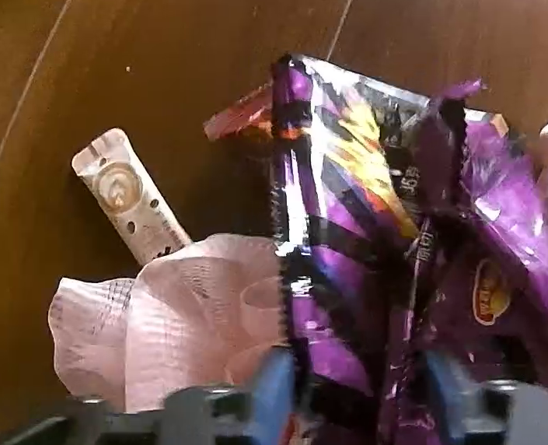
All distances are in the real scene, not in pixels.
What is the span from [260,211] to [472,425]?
0.659ft

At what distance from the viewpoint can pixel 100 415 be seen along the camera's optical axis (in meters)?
0.093

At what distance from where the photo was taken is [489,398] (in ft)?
0.319

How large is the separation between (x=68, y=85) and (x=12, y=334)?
0.416ft

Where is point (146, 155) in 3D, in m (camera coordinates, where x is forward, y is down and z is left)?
(0.279, -0.033, 0.063)

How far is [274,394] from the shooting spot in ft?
0.356

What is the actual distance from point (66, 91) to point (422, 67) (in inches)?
7.33

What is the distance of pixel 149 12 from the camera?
28.6 cm

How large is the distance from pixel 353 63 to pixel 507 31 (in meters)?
0.095

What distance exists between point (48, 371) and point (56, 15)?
18.2 centimetres

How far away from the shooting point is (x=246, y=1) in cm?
29.0

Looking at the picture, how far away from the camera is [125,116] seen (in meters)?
0.280

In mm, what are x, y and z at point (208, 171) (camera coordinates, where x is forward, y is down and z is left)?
(281, -25, 32)

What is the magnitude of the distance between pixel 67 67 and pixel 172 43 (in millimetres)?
56

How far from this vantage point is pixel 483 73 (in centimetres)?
29.5

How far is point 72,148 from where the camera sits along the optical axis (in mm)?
277

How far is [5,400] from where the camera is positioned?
0.262 metres

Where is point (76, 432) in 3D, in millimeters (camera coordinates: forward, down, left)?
(86, 33, 33)
